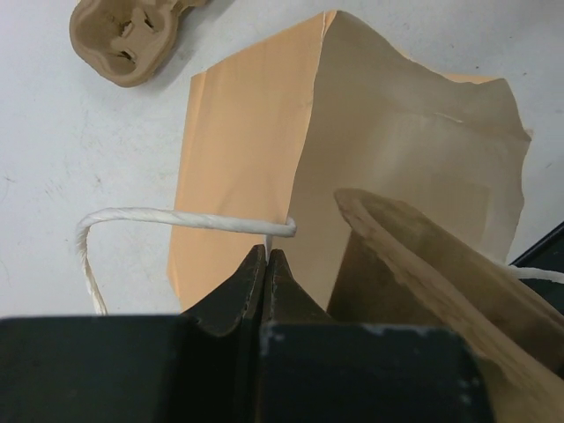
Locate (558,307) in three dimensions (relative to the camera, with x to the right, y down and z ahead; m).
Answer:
(0.302, 0.099, 0.371)

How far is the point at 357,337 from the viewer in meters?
0.03

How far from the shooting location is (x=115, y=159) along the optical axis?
43.9cm

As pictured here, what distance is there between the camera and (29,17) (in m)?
0.44

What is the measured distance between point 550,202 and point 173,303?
457mm

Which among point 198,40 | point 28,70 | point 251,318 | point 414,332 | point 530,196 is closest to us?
point 414,332

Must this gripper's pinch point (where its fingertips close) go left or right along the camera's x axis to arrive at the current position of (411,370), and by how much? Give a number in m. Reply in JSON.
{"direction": "right", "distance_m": 0.017}

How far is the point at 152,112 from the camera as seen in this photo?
426 mm

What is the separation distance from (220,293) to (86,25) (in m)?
0.41

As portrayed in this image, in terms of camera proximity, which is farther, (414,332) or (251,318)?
(251,318)

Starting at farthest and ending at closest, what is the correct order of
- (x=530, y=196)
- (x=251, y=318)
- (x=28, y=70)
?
(x=28, y=70) > (x=530, y=196) > (x=251, y=318)

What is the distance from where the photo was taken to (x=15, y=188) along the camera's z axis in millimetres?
464

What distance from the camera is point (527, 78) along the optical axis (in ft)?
1.19

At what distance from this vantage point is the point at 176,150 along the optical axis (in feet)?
1.40

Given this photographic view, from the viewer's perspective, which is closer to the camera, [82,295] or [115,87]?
[115,87]

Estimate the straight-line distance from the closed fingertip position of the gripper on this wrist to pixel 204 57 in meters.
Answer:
0.34

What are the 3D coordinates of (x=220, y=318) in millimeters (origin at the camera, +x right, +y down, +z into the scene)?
(-13, 23, 76)

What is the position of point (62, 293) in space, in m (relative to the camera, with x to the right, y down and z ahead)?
(-0.299, 0.108, 0.471)

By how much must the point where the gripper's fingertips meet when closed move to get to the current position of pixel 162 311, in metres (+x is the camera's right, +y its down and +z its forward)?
(-0.148, 0.108, 0.301)

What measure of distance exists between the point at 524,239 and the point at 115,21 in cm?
52.1

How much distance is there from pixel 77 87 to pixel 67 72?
0.90 inches

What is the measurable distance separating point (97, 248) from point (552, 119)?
0.56 meters

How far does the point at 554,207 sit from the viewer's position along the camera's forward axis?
0.37 meters

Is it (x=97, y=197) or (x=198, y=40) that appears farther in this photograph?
(x=97, y=197)

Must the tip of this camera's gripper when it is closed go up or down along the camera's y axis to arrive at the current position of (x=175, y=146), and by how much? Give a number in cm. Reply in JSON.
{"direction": "up", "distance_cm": 10.2}

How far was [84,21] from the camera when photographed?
369mm

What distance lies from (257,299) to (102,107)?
437 mm
